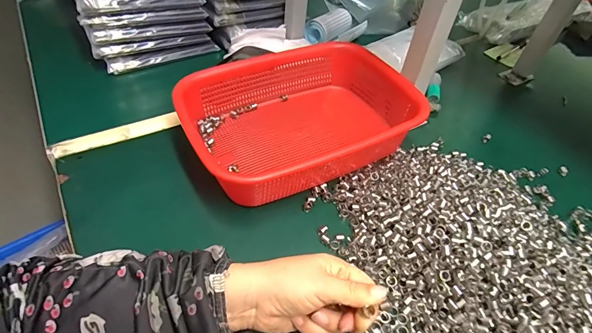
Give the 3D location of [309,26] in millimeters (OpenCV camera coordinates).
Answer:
(26, -277, 700)

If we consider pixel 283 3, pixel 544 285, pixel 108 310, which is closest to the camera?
pixel 108 310

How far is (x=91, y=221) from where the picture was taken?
0.380m

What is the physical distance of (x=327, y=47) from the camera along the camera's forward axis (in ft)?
1.743

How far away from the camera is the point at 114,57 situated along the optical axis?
0.583 metres

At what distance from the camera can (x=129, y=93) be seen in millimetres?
633

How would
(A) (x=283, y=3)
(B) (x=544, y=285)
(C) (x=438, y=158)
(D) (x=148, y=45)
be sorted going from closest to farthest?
(B) (x=544, y=285), (C) (x=438, y=158), (D) (x=148, y=45), (A) (x=283, y=3)

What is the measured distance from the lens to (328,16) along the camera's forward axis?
0.716 meters

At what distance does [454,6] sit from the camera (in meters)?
0.404

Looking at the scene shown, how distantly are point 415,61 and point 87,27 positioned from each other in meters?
0.485

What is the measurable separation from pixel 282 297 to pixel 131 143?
0.323 meters

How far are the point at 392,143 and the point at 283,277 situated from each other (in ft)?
0.859

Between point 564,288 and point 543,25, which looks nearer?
point 564,288

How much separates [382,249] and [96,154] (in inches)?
14.45

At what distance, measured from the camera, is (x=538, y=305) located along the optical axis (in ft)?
0.995

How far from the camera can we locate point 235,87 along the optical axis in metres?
0.499

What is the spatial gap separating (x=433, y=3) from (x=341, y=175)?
0.225 meters

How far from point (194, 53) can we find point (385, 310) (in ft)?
1.762

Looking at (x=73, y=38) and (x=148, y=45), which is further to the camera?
(x=73, y=38)

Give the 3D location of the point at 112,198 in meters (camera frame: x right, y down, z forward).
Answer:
(-0.209, 0.037, 0.404)

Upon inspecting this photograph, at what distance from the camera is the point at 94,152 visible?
1.487ft

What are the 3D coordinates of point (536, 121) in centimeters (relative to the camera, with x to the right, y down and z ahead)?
(43.5, -8.2, 63.9)
